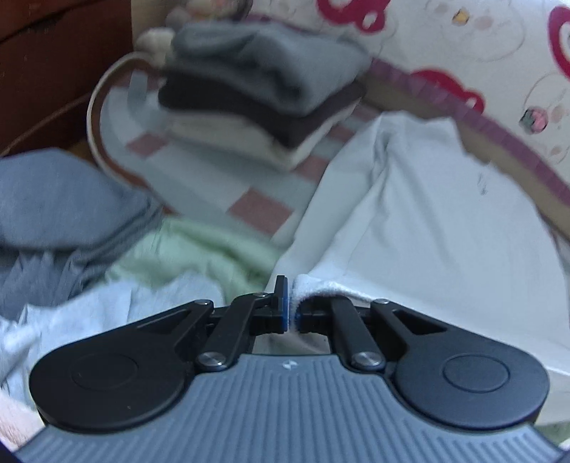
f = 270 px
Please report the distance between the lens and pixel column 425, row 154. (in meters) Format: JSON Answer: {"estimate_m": 0.431}
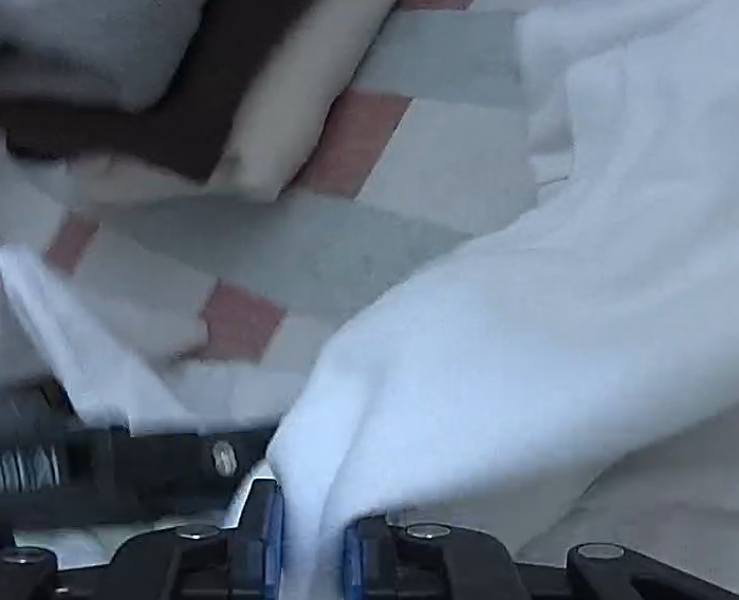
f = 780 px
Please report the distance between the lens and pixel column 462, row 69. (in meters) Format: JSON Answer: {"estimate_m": 0.389}
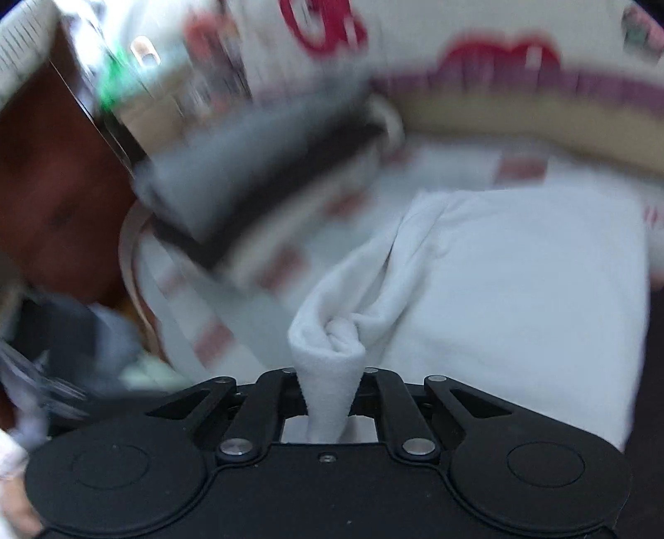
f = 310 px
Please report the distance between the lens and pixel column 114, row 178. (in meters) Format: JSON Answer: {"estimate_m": 0.503}
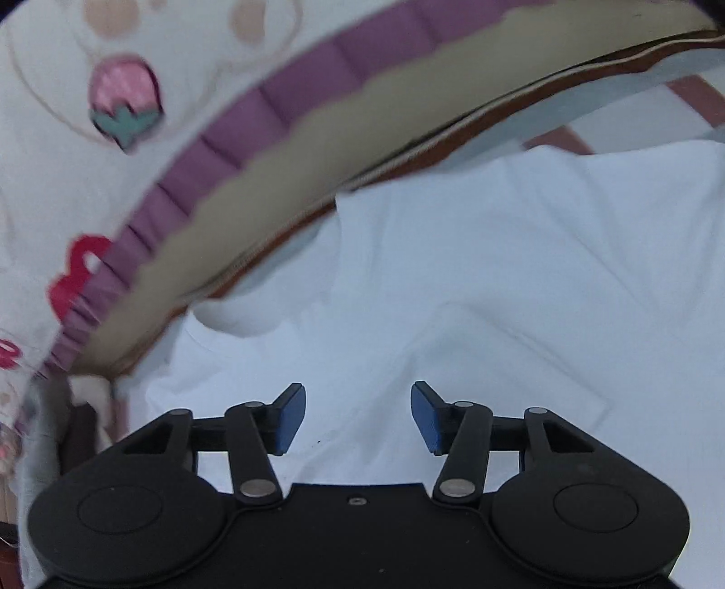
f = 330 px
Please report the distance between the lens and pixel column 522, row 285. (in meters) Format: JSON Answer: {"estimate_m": 0.171}
